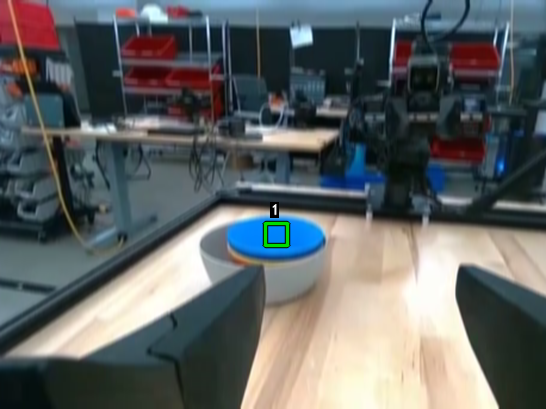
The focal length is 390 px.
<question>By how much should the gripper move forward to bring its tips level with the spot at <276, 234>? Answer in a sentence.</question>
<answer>I'd say 36.7 cm.</answer>
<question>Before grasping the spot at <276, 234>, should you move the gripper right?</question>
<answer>No.</answer>
